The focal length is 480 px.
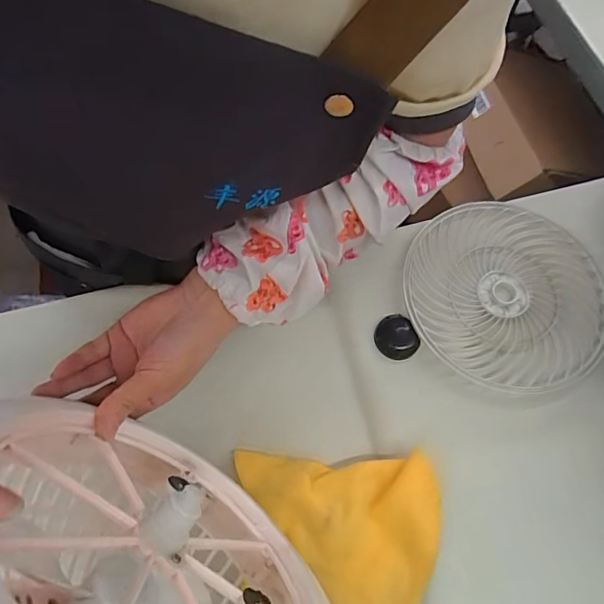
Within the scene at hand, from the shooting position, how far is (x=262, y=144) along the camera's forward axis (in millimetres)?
212

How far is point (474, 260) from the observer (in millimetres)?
453

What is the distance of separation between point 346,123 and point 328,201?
0.10 m

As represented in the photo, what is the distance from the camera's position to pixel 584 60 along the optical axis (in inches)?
26.26

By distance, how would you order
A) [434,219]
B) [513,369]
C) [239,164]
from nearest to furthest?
[239,164] < [513,369] < [434,219]

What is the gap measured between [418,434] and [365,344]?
88 mm

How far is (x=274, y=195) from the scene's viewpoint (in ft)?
0.79

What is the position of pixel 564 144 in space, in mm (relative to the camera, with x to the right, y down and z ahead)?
(385, -232, 709)

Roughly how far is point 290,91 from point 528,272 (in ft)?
1.12

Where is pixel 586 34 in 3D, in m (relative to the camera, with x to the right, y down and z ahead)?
(0.388, -0.366, 0.661)

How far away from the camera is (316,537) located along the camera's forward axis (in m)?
0.36

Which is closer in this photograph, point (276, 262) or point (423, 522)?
point (276, 262)

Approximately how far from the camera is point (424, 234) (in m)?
0.45

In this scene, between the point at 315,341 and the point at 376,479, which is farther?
the point at 315,341

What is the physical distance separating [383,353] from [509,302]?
0.13 m

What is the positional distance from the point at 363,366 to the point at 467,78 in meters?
0.24

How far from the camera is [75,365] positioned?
329 millimetres

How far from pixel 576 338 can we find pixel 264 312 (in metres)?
0.28

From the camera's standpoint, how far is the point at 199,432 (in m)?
0.42

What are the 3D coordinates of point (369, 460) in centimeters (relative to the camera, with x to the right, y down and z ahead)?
(5.3, 12.5, 37.6)

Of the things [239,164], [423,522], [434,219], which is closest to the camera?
[239,164]

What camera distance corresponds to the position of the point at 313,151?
21.9 cm

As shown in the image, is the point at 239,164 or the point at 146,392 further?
the point at 146,392
